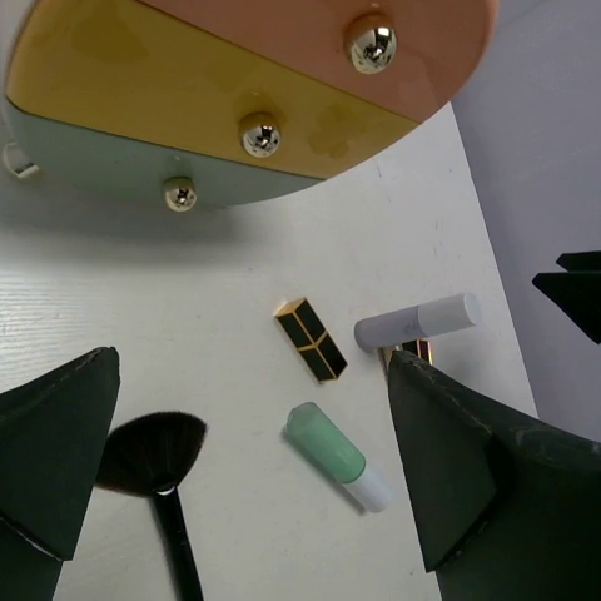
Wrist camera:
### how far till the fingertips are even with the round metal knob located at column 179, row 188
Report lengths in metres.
That'd be 0.168 metres.

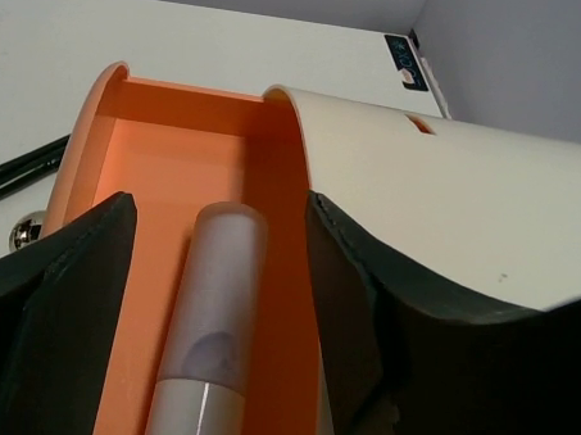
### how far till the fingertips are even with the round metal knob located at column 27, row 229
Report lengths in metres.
That'd be 0.122 metres.

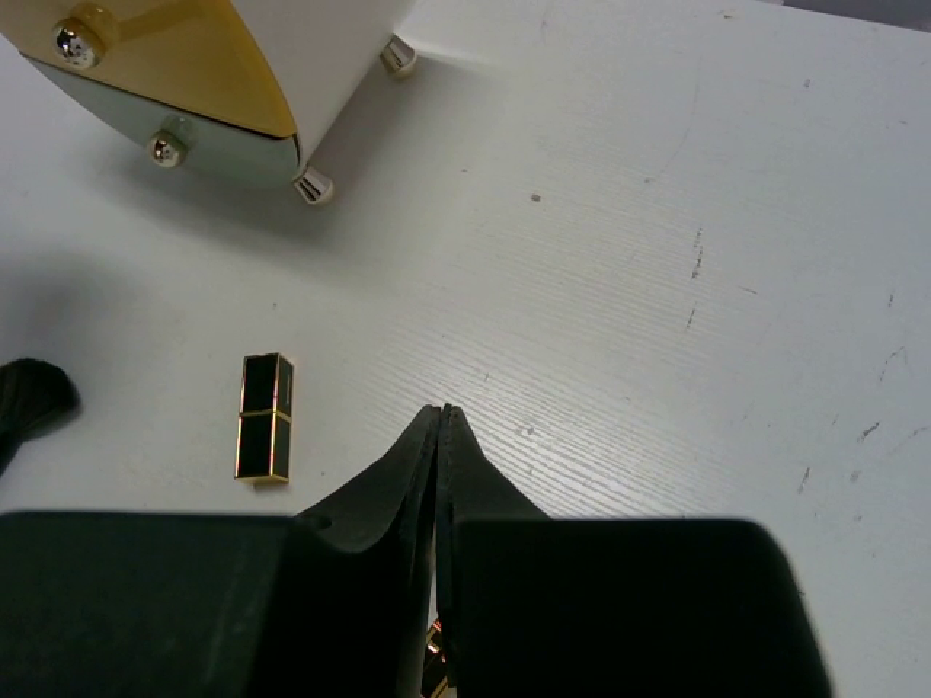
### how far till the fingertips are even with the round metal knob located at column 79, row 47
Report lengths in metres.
That'd be 0.228 metres.

